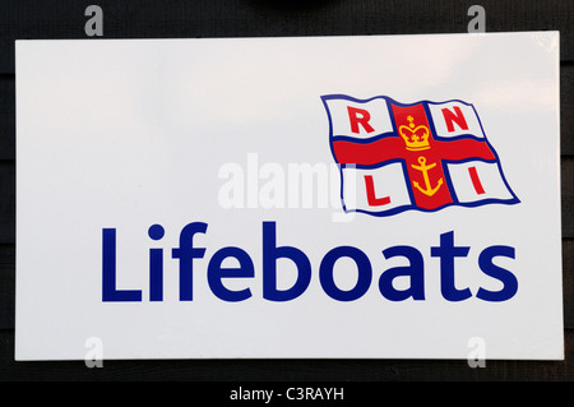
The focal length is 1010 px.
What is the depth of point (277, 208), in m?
1.864
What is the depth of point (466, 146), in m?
1.862
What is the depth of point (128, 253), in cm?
186.0
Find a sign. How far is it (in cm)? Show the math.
Position in the image: (291, 197)
Edge pixels: (19, 200), (559, 197)
Size in pixels = √((559 − 19)² + (200 − 197)²) = 540 px
Physical size ≈ 100.0 cm
Depth = focal length × physical size / size in pixels = 1010 × 100.0 / 540 = 187.0 cm
